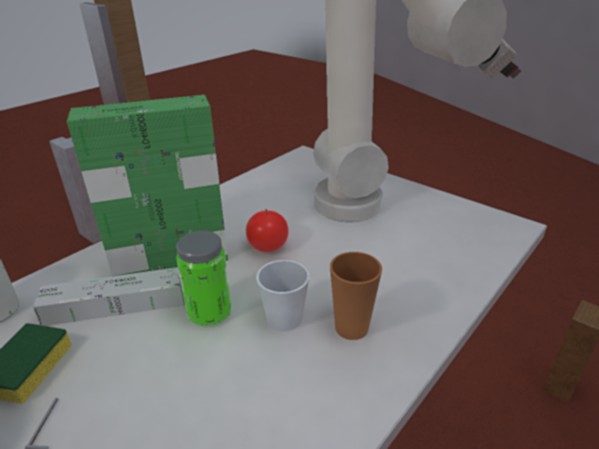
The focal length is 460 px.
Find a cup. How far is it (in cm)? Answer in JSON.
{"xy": [354, 295], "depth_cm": 57.2}
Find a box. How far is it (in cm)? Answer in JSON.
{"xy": [109, 296], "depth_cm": 65.1}
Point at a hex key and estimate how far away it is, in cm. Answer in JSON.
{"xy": [39, 428], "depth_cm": 51.6}
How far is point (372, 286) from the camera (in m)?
0.570
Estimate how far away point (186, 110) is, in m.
0.630
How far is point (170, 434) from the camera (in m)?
0.512
